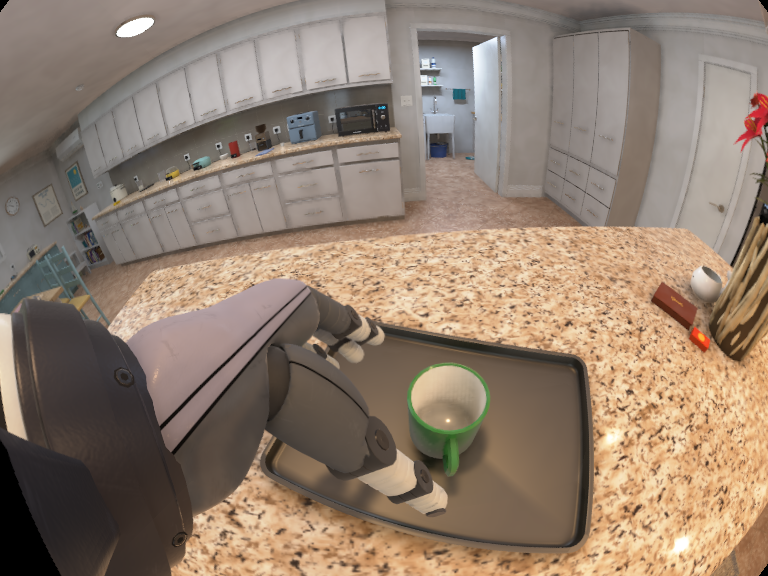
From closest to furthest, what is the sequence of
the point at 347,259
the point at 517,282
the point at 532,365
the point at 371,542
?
the point at 371,542 < the point at 532,365 < the point at 517,282 < the point at 347,259

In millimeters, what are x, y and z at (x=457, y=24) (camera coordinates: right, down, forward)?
(764, -2740, 1993)

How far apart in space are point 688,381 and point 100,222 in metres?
5.033

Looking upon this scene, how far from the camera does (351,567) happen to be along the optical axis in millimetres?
193

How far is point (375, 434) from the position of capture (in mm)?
92

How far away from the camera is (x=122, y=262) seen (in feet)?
9.406

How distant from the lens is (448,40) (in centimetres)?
390.4

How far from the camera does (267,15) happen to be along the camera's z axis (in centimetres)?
165.5

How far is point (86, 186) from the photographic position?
8.493ft

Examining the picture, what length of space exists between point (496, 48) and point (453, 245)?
128.68 inches

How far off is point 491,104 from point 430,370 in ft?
12.294

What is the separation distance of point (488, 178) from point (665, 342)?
3683 mm

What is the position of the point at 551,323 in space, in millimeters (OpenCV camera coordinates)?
(291, 62, 435)

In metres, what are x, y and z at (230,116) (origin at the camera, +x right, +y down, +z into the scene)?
(-1.743, -1.948, 2.501)

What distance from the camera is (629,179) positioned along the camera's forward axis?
181.8cm

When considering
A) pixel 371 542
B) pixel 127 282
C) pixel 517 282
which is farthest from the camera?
pixel 127 282

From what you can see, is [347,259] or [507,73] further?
[507,73]

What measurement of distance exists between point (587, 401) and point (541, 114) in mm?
3580

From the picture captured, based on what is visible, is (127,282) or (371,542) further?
(127,282)

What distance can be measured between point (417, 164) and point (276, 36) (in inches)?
82.26

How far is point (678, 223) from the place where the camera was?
1505 millimetres

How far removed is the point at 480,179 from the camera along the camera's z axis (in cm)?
387.7

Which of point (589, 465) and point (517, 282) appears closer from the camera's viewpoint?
point (589, 465)
